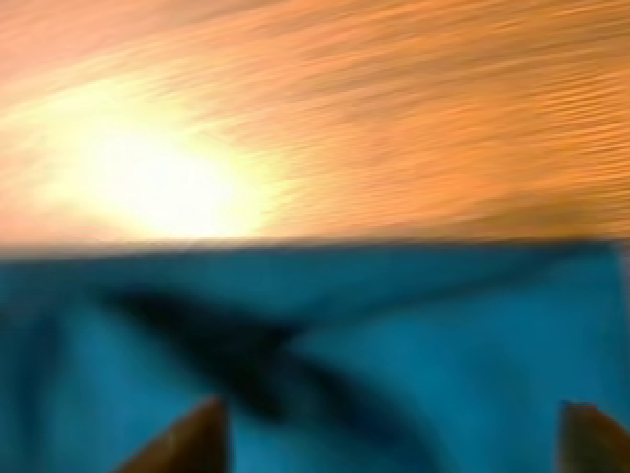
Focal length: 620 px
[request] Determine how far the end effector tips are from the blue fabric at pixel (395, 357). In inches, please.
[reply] 5.1 inches.
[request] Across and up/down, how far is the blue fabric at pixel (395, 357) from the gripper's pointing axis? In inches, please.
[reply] Left by 0.2 inches and down by 2.8 inches.
